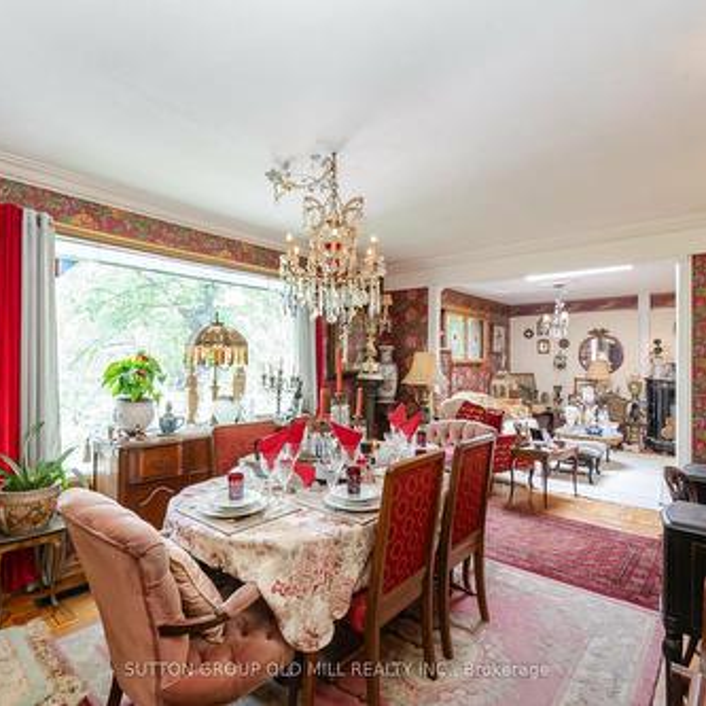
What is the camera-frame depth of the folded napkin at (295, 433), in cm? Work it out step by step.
Edge pixels: (298, 417), (294, 449)
Actual size parallel to the image plane ≈ 16.4 cm
Size in the image = √((298 − 294)² + (449 − 417)²) = 32 px
Focal length ≈ 440 px
Depth = focal length × actual size ÷ size in the image = 440 × 16.4 ÷ 32 = 225.5 cm
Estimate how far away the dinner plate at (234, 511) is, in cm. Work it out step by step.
Edge pixels: (202, 512), (266, 509)
Actual size parallel to the image plane ≈ 26.9 cm
Size in the image = √((266 − 202)² + (512 − 509)²) = 64 px
Depth = focal length × actual size ÷ size in the image = 440 × 26.9 ÷ 64 = 184.9 cm
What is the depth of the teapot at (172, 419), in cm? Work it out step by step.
Edge pixels: (169, 401), (169, 435)
Actual size parallel to the image plane ≈ 25.2 cm
Size in the image = 435 − 401 = 34 px
Depth = focal length × actual size ÷ size in the image = 440 × 25.2 ÷ 34 = 326.1 cm
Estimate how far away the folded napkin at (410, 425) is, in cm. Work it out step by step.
Edge pixels: (417, 410), (409, 441)
Actual size parallel to the image plane ≈ 20.7 cm
Size in the image = √((417 − 409)² + (441 − 410)²) = 32 px
Depth = focal length × actual size ÷ size in the image = 440 × 20.7 ÷ 32 = 284.6 cm
